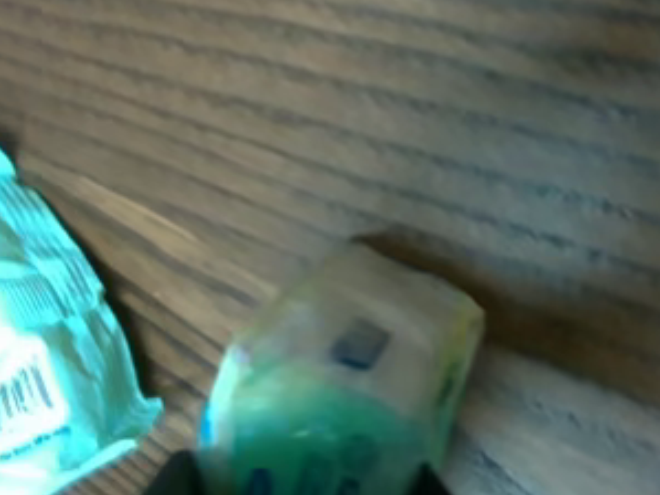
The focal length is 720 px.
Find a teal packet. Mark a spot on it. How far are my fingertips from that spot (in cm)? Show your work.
Where the fingertips would meet: pixel (316, 490), depth ~ 9.5 cm
Teal packet: pixel (347, 363), depth ~ 8.6 cm
Ahead = object depth - fingertip depth = 8.6 - 9.5 = -0.9 cm
Right of the fingertips ~ 0.4 cm
Down from the fingertips ~ -1.9 cm
Total distance = sqrt(ahead**2 + right**2 + down**2) = sqrt((-0.9)**2 + 0.4**2 + (-1.9)**2) = 2.1 cm
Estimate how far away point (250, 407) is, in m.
0.082
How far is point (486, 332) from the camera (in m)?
0.118
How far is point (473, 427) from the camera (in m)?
0.121
